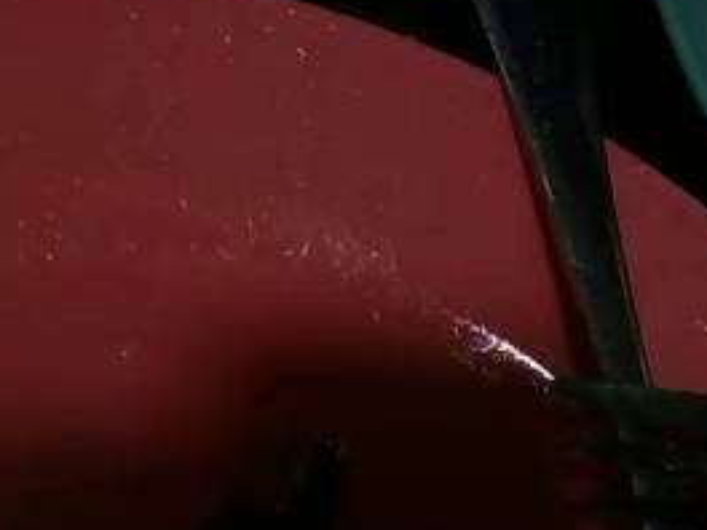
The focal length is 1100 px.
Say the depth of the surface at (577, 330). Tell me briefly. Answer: Close to 117mm.
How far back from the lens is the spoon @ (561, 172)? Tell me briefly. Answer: It's 123mm away.
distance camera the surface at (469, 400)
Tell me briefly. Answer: Roughly 115mm from the viewpoint.
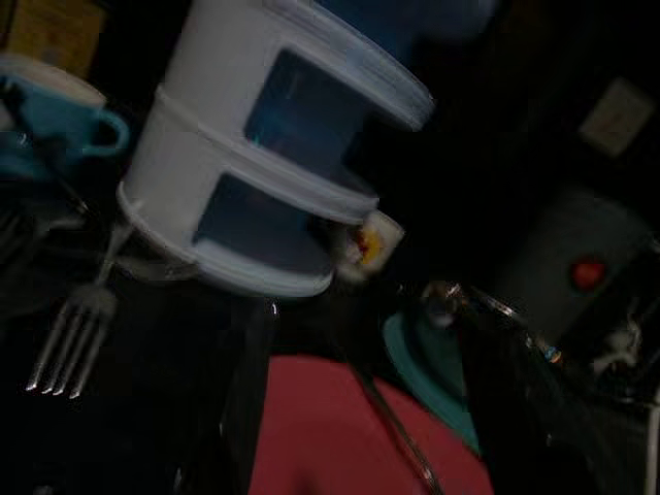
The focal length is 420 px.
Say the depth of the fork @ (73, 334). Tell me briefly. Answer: Close to 214mm.
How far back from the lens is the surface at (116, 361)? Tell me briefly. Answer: It's 216mm away.
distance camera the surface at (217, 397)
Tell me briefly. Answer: Roughly 70mm from the viewpoint.
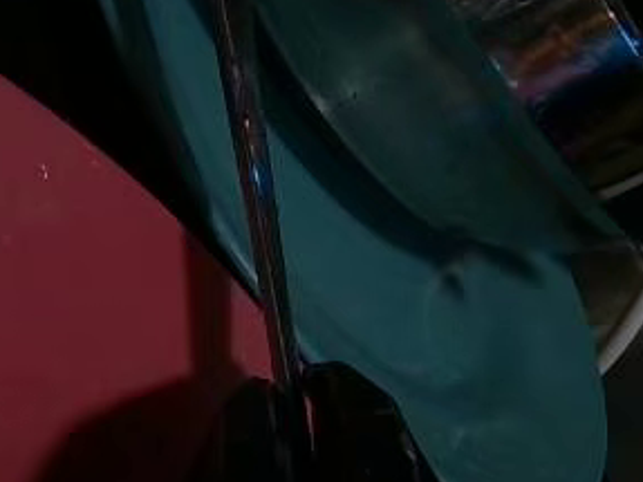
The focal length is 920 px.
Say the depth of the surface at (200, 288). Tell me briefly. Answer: Close to 127mm.
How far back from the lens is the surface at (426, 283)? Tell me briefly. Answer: It's 216mm away.
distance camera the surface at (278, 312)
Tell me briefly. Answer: Roughly 122mm from the viewpoint.
